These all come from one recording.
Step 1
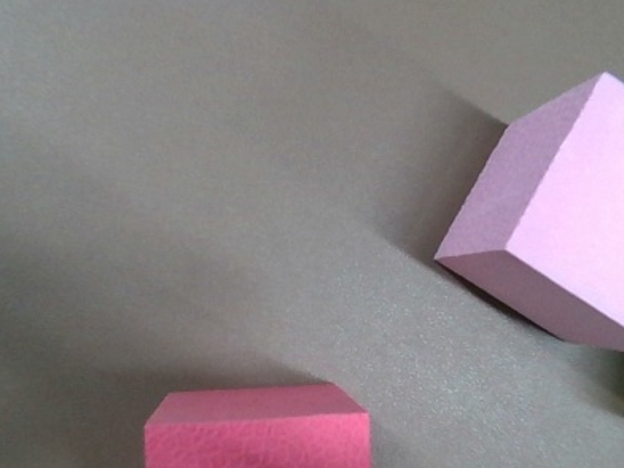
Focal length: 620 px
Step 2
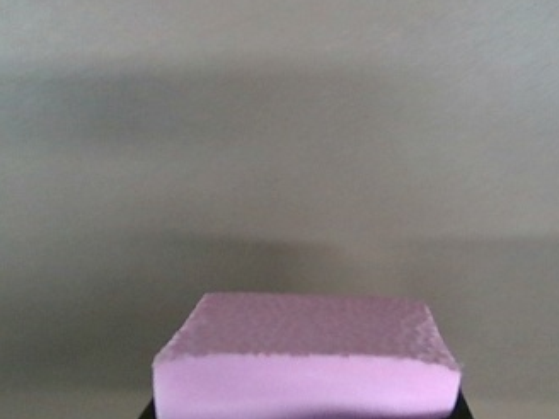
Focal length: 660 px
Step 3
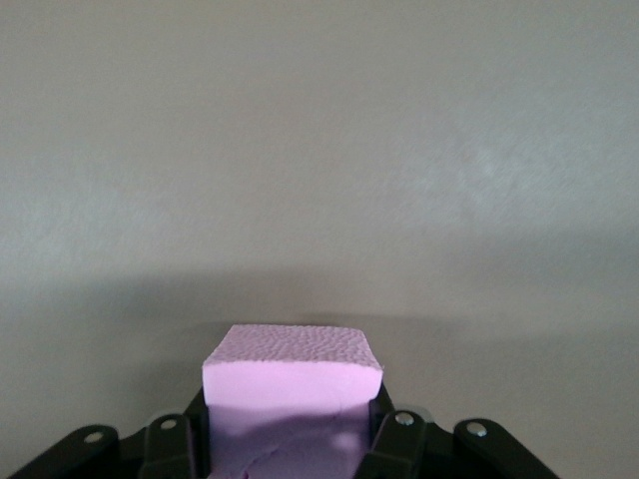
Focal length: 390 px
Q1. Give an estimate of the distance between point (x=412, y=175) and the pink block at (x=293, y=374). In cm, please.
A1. 14.3 cm

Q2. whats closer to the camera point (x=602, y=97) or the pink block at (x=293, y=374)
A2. the pink block at (x=293, y=374)

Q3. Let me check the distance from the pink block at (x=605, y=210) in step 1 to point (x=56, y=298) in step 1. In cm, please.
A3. 17.8 cm

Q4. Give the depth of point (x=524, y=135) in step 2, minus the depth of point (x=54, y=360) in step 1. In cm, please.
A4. 3.7 cm

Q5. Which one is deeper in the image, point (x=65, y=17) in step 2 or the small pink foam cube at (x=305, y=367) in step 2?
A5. point (x=65, y=17) in step 2

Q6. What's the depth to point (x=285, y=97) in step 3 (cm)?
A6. 22.7 cm

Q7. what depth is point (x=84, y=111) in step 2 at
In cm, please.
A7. 27.3 cm

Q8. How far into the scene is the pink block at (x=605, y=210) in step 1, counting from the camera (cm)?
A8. 17.6 cm

